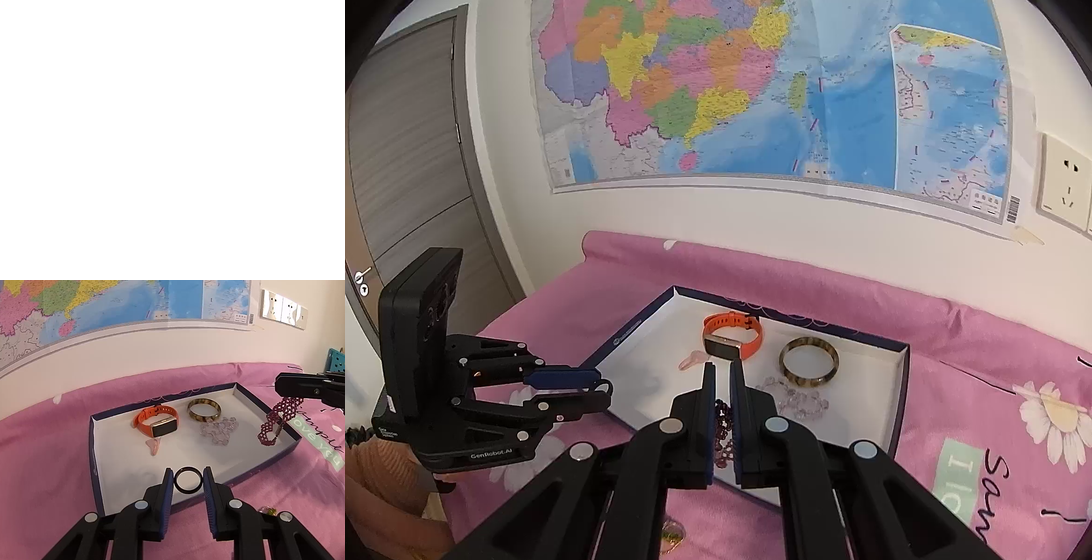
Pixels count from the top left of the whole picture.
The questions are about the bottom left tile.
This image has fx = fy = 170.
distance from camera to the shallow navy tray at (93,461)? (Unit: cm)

around 19.5 cm

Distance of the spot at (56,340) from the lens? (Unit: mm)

around 241 mm

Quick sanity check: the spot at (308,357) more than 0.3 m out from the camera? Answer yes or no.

yes

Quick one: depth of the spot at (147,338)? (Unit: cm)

around 31.3 cm

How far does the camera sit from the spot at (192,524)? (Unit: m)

around 0.156 m

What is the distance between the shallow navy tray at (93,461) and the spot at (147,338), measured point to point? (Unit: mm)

around 254 mm

